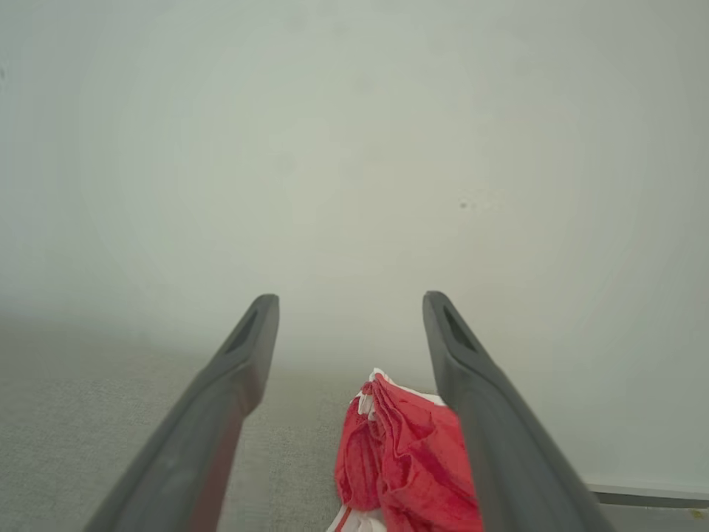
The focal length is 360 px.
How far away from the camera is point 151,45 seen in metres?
0.422

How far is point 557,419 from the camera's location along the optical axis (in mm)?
596

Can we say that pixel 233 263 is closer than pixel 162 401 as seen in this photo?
No

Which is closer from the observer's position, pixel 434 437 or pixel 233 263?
pixel 434 437

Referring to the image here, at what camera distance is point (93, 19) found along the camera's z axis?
41.2 centimetres

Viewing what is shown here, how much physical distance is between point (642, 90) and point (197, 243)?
0.593 m

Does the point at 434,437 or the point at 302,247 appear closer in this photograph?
the point at 434,437

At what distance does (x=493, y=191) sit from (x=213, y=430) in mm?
478

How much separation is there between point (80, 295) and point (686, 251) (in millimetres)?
870

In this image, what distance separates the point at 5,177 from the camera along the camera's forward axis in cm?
46.4

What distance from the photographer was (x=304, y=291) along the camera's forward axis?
1.732 feet

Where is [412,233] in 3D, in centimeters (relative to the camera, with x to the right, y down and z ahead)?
(7.9, -4.3, 49.8)

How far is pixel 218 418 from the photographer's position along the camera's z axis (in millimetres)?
66

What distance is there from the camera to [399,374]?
575 mm

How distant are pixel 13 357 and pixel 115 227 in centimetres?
21.4

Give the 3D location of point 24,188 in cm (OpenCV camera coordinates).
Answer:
(-42.1, -10.0, 47.0)

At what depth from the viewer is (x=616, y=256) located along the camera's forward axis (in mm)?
500

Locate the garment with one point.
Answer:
[399,457]
